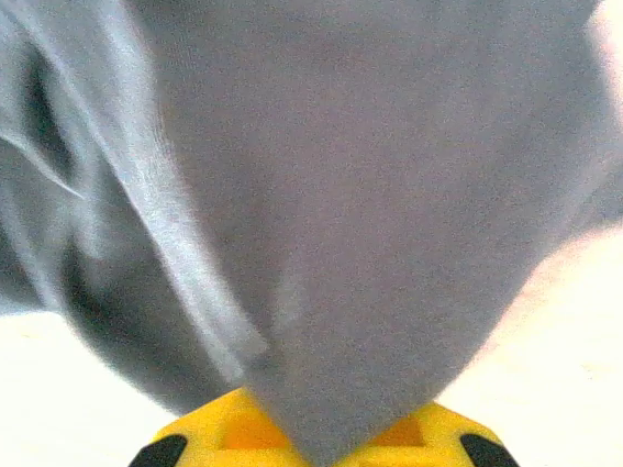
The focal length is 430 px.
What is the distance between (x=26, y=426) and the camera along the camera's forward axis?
7.98 inches

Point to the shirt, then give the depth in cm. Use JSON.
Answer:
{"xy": [386, 180], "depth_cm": 17.2}

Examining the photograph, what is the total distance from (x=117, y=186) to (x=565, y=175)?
0.589ft

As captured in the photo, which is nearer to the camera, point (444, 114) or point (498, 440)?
point (498, 440)

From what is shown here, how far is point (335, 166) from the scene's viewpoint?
6.69 inches

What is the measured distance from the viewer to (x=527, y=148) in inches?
6.93

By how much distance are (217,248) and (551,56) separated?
0.158 m

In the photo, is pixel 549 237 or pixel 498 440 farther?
pixel 549 237

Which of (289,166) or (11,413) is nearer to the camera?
(289,166)

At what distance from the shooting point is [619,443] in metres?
0.204

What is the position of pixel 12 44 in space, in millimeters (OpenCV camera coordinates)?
(-101, -64, 144)

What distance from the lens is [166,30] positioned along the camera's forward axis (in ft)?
0.498

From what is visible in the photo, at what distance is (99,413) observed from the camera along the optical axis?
0.662 ft

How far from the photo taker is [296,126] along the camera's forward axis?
16.8 centimetres

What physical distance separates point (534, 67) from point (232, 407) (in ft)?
0.577

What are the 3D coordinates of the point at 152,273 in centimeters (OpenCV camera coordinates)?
(-6.1, 1.5, 16.7)

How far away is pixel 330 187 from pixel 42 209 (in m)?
0.109

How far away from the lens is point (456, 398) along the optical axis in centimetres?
20.0
